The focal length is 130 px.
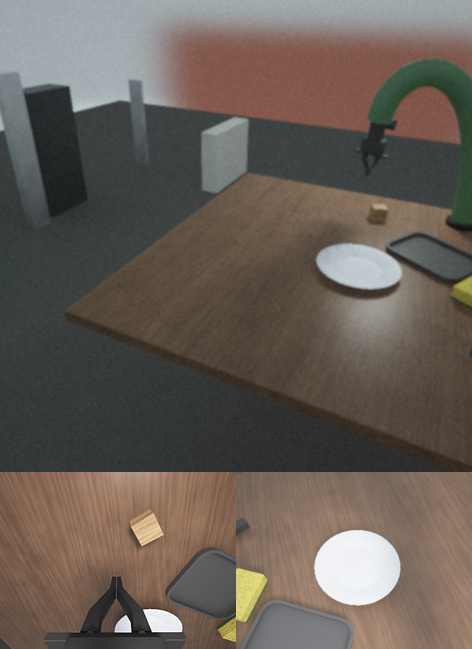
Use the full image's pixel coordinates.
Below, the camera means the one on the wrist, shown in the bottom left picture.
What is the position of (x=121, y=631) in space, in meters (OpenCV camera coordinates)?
(0.011, 0.229, 0.428)

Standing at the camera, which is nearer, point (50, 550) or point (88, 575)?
point (50, 550)

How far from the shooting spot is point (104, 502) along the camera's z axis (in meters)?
0.251

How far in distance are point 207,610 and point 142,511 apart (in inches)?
13.56

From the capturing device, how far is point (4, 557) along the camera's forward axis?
0.320 metres

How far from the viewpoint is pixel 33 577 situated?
1.136ft

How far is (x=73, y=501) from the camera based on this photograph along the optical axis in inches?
9.93

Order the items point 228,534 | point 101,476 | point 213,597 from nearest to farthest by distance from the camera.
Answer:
point 101,476
point 228,534
point 213,597

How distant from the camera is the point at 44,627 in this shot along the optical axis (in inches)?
17.86

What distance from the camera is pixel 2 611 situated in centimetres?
42.0

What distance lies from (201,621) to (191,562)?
0.240 metres

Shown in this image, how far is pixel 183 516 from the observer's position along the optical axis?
0.845ft

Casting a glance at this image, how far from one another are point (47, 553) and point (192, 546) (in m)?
0.325

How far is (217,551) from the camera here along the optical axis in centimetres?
27.4

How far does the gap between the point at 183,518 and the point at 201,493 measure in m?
0.047

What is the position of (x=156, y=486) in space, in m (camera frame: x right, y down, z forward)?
(0.068, -0.129, 0.235)
